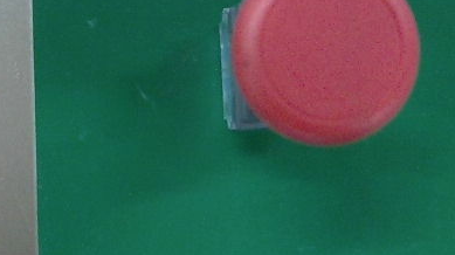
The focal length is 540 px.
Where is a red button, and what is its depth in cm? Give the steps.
Pixel: (325, 47)
Opposite edges: (232, 50), (419, 50)
Size in pixels = 419 - 232 = 187 px
True size ~ 4.7 cm
Depth = focal length * true size / size in pixels = 540 * 4.7 / 187 = 13.6 cm
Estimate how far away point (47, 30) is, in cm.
17.2
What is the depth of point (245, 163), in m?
0.18
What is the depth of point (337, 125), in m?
0.13
